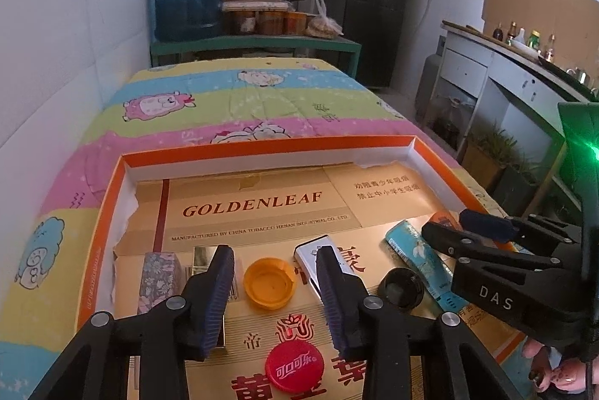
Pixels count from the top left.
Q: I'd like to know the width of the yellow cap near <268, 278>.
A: 30 millimetres
